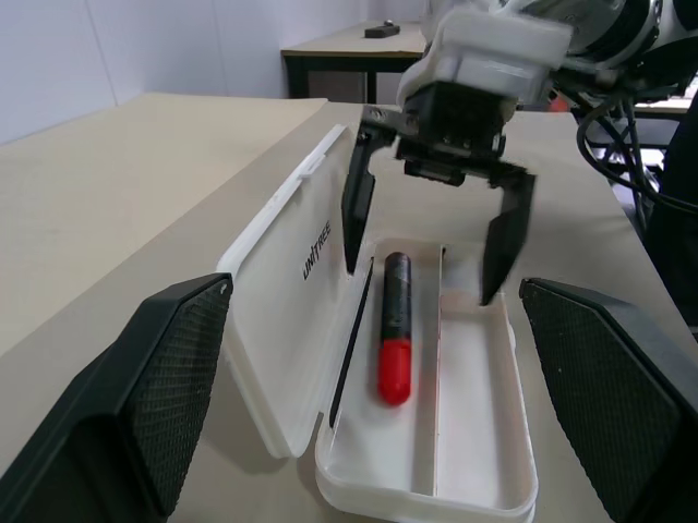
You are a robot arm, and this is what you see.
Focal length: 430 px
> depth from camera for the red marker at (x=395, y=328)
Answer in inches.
It's about 9.6 in away.
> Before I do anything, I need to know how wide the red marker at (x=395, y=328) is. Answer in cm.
Somewhere near 1.7 cm.
